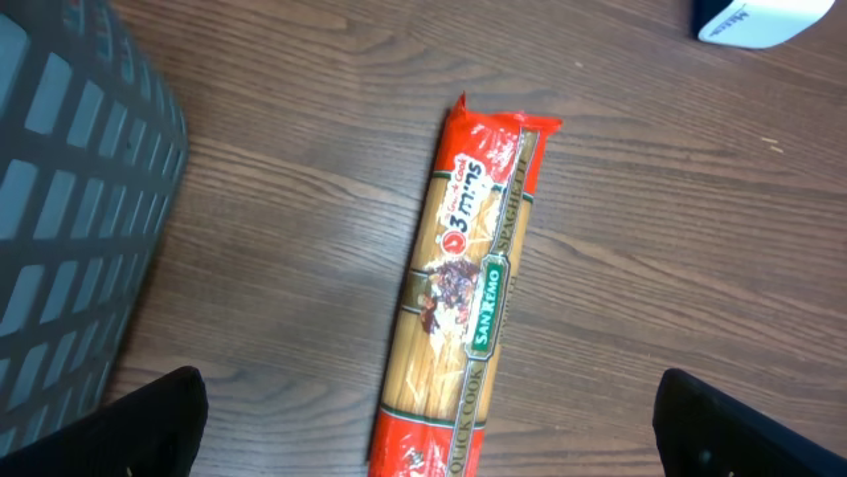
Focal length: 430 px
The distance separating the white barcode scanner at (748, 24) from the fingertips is 44.9 centimeters.
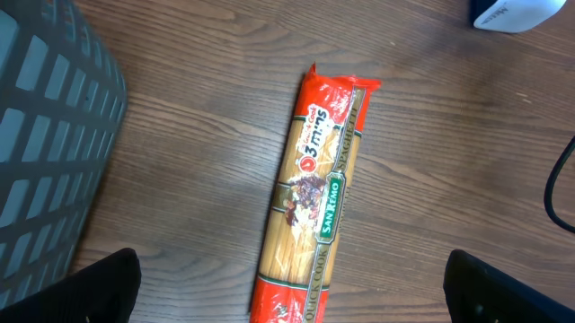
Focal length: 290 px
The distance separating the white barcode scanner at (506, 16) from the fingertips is 44.8 centimeters.
